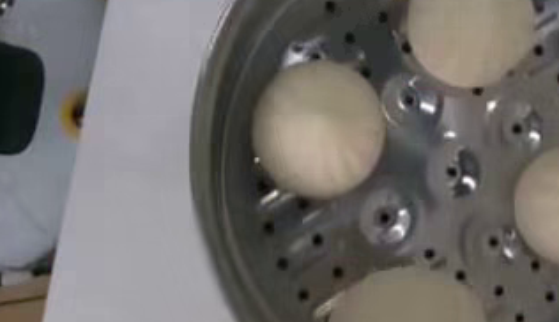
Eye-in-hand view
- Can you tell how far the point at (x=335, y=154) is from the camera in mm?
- 317 mm
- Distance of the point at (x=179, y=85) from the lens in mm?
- 521 mm
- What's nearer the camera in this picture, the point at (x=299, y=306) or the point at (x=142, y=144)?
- The point at (x=299, y=306)
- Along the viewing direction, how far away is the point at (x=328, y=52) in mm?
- 365 mm
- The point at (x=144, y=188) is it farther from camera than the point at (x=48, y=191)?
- No
